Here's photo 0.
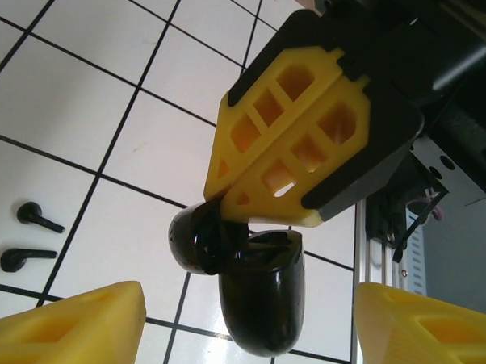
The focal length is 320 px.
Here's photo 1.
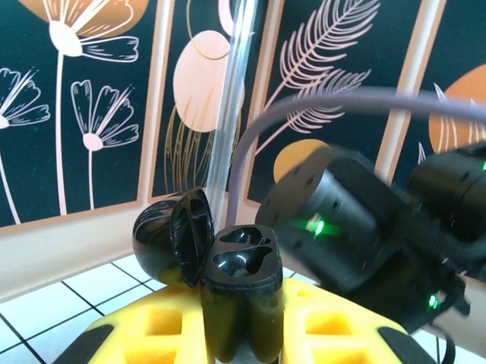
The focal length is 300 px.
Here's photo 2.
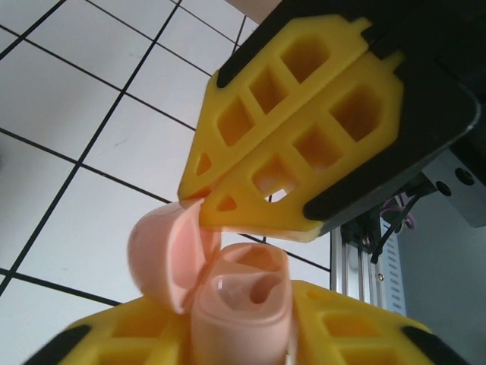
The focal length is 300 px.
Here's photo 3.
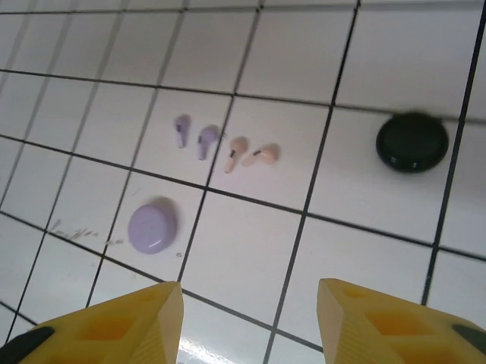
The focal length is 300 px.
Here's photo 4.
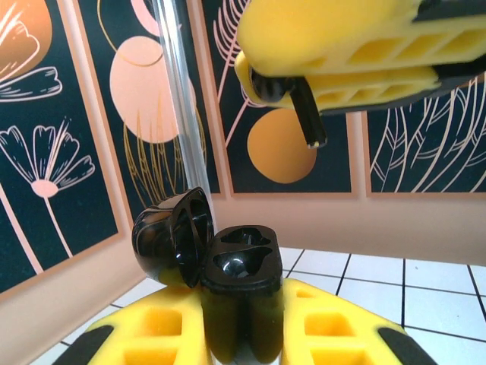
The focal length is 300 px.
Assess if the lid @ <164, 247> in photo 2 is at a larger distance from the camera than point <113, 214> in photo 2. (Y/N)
N
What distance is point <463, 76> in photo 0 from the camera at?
approximately 0.077 meters
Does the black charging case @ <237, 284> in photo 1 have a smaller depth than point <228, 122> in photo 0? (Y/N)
Y
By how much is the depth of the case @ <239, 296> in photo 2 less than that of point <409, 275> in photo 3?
0.152 meters
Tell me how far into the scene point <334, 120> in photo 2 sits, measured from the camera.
approximately 0.068 meters
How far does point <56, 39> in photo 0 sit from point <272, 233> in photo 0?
approximately 0.294 meters
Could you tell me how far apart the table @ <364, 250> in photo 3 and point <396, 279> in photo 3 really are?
approximately 0.030 meters
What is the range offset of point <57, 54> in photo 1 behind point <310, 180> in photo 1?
approximately 0.296 meters
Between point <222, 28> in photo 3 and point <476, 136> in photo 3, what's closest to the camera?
point <476, 136> in photo 3
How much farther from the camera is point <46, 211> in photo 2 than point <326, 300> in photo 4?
0.161 meters
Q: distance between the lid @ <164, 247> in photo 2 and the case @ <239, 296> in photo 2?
approximately 0.023 meters
